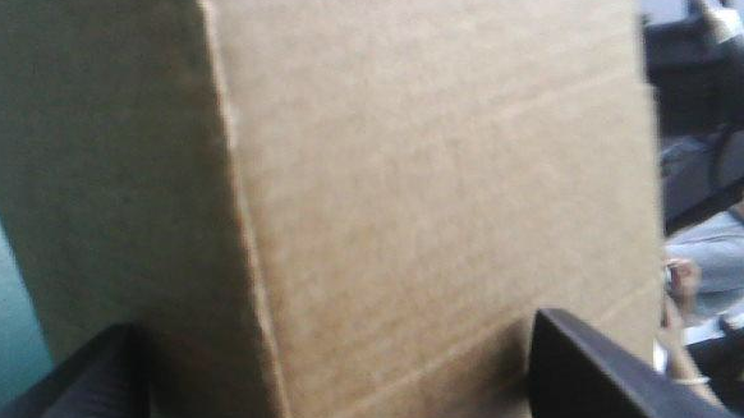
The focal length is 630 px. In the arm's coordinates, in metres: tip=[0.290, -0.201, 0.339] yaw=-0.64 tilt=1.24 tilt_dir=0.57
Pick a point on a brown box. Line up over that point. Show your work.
Brown box: at (318, 151)
Going straight down, the gripper lands at: (338, 362)
Error right in the picture ≈ -0.034 m
Error up in the picture ≈ 0.011 m
Picture right, in the arm's axes = (cos(yaw), sin(yaw)) = (cos(-0.64), sin(-0.64)) = (0.802, -0.597)
Picture up, in the arm's axes = (-sin(yaw), cos(yaw)) = (0.597, 0.802)
Move = error right · picture right + error up · picture up = -0.034 · (0.802, -0.597) + 0.011 · (0.597, 0.802) = (-0.021, 0.029) m
Target = tip + move = (0.290, -0.201) + (-0.021, 0.029) = (0.269, -0.172) m
Distance to move = √((-0.021)² + 0.029²) = 0.036 m
Lined up to begin with (within 0.02 m)? 0.036 ≥ 0.02, so no
